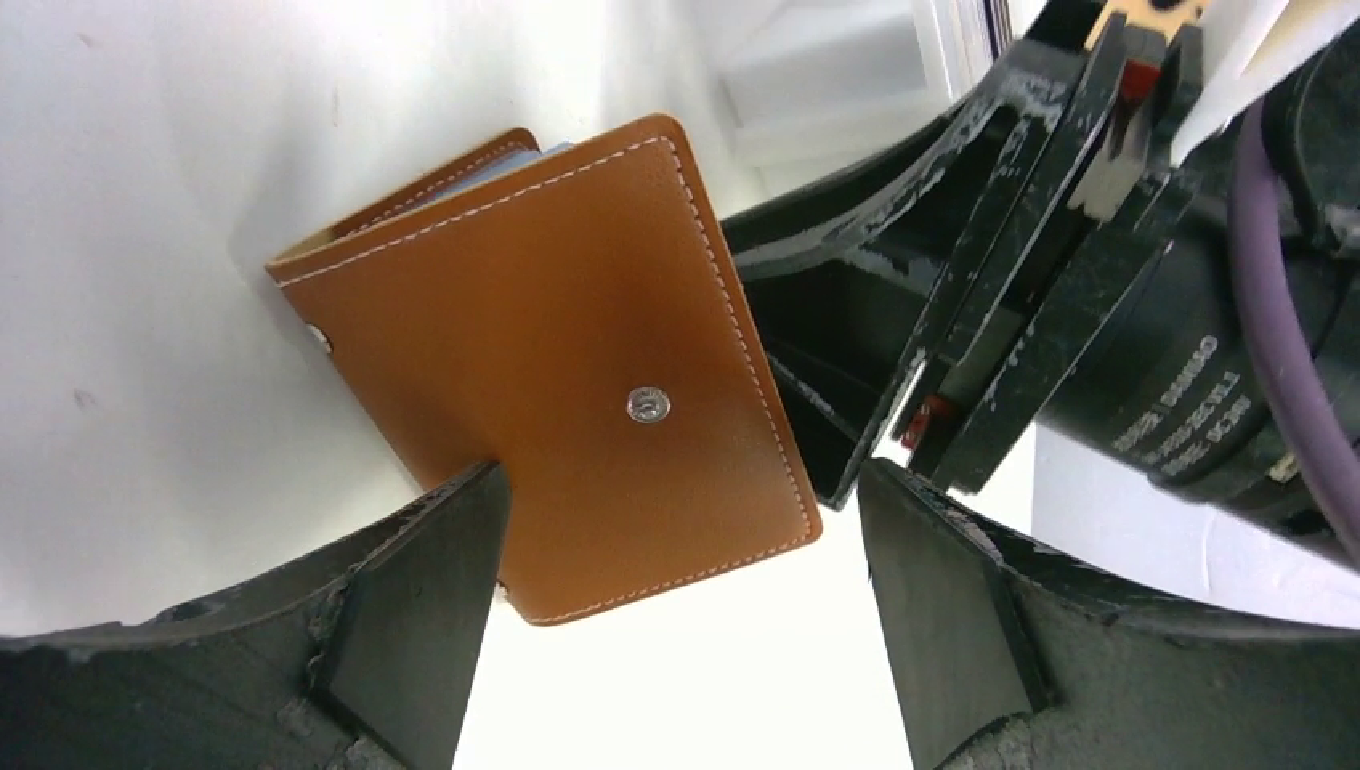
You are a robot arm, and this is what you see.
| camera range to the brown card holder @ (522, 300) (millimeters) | 128 |
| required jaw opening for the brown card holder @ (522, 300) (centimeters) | 7.8 |
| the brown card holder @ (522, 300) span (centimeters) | 11.0 |
